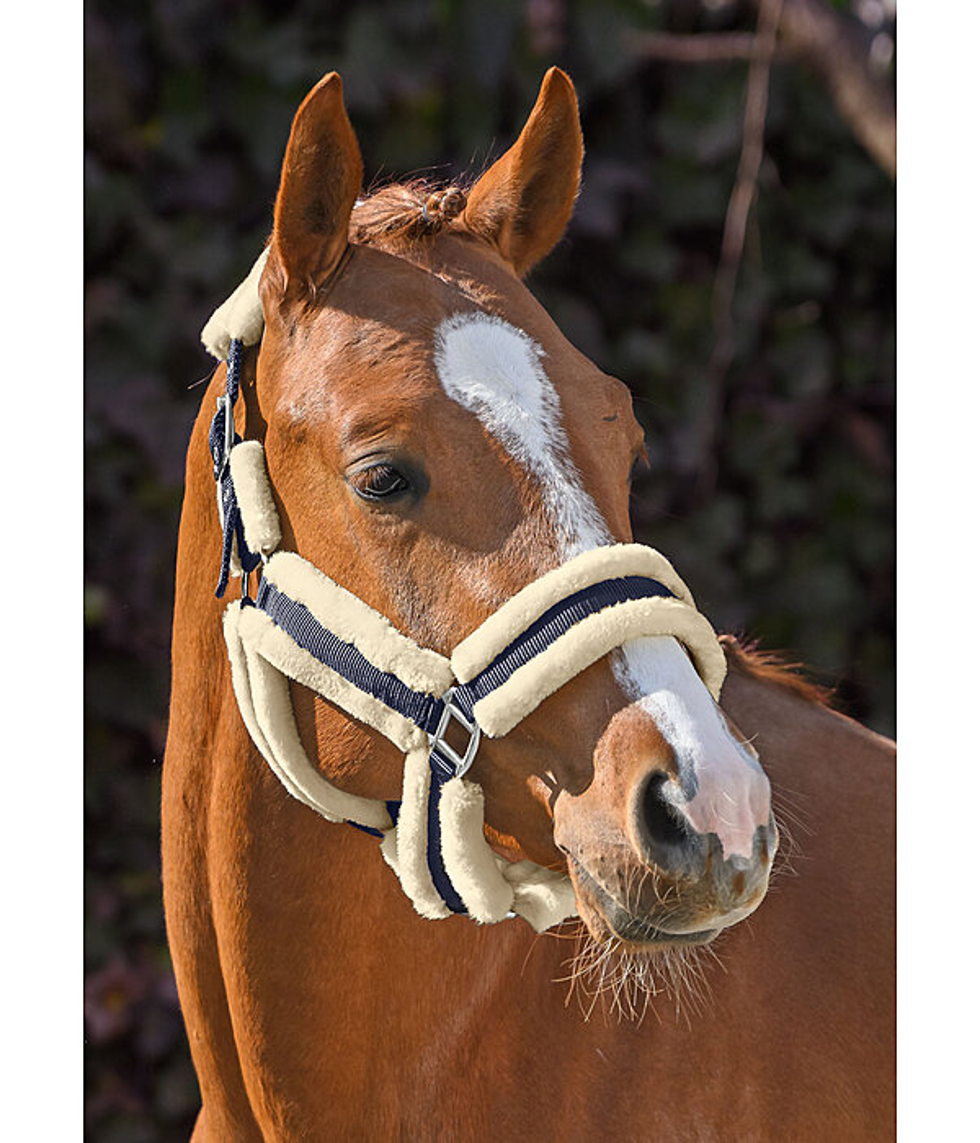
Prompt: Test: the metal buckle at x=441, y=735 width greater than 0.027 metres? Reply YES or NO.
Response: YES.

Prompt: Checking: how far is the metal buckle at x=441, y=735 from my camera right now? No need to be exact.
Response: The camera is 1.5 metres from the metal buckle at x=441, y=735.

